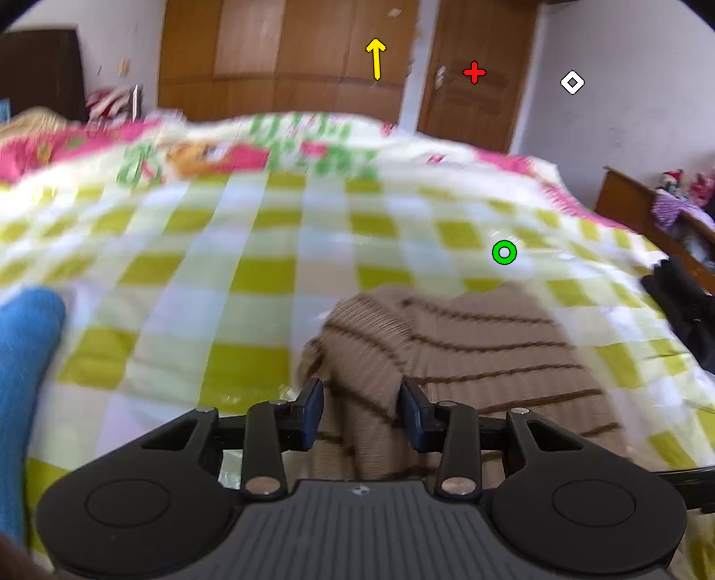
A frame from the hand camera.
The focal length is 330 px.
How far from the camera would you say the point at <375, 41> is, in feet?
5.1
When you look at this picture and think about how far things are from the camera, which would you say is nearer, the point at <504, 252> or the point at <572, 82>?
point at <504, 252>
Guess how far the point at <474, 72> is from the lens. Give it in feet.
6.9
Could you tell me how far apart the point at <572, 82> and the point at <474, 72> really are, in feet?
2.7
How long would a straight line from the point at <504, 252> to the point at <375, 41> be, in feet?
6.5
